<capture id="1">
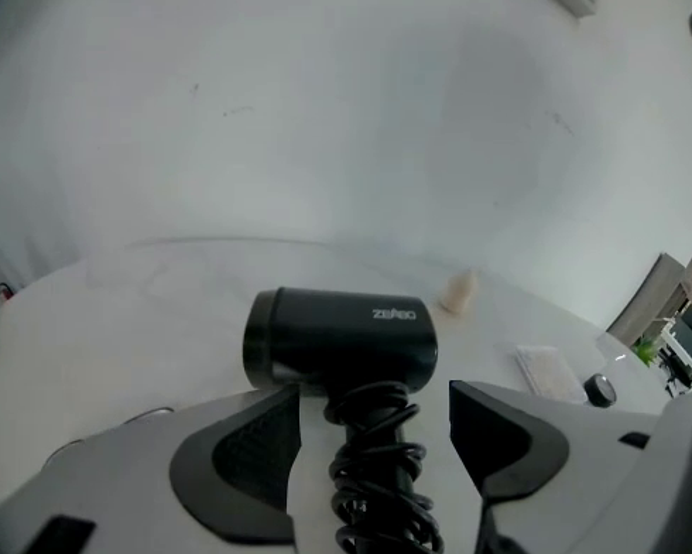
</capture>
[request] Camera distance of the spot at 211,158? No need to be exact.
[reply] 12 inches
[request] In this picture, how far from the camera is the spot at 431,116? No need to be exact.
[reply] 10 inches
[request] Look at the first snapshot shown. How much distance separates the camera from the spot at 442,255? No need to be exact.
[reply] 14 inches
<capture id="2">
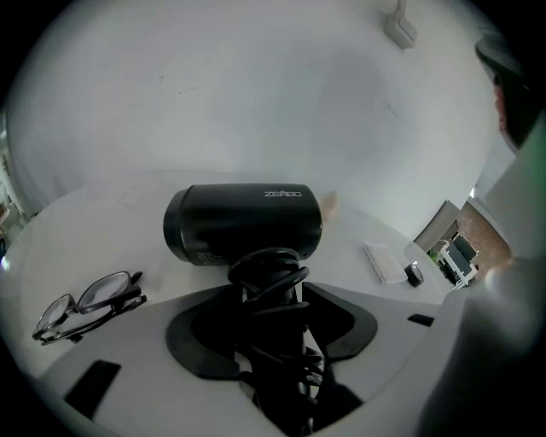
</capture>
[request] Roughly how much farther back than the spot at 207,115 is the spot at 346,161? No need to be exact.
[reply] 3 inches
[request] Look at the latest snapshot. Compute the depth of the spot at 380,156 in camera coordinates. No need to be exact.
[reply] 12 inches
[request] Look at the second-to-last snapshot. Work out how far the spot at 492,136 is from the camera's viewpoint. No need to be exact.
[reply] 10 inches
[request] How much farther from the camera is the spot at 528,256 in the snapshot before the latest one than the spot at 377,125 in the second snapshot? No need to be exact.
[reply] 3 inches
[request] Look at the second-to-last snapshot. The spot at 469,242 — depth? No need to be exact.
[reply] 14 inches
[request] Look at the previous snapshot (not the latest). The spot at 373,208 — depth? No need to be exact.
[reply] 13 inches
